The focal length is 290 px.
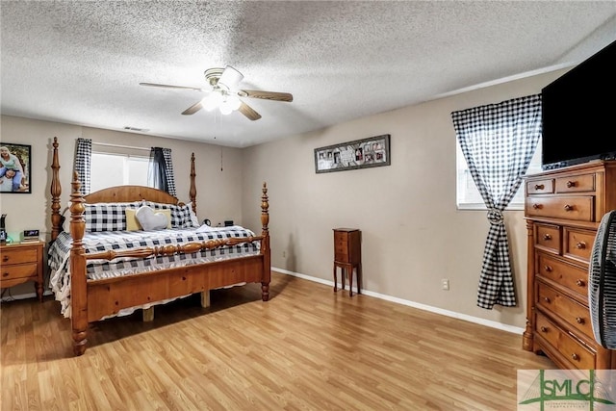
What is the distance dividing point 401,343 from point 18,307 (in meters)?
4.33

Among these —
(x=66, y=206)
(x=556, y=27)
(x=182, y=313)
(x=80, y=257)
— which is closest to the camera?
(x=556, y=27)

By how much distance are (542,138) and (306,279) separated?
3481mm

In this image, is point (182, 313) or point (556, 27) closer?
point (556, 27)

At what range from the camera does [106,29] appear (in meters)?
1.86

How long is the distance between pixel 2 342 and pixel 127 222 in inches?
70.9

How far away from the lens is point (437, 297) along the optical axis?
3.21 meters

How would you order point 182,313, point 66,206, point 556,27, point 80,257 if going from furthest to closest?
point 66,206 → point 182,313 → point 80,257 → point 556,27

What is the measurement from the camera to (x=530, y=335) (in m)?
2.32

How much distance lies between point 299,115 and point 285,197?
1.71 metres

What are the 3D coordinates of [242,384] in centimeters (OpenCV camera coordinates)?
(-45, 121, 198)

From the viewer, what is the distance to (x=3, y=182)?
144 inches

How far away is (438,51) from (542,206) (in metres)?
1.34

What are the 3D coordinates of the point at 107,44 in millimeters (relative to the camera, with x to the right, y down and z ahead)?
(-1405, -1125, 2049)

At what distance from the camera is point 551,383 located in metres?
1.93

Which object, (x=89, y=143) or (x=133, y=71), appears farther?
(x=89, y=143)

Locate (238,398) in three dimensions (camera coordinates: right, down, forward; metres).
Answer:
(-0.44, 1.21, 1.83)

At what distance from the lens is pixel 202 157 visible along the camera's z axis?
548 centimetres

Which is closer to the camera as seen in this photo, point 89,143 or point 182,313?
point 182,313

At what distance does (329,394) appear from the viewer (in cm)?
186

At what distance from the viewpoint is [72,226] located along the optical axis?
7.88 ft

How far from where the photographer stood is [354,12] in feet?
5.67

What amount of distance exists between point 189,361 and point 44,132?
3.80m
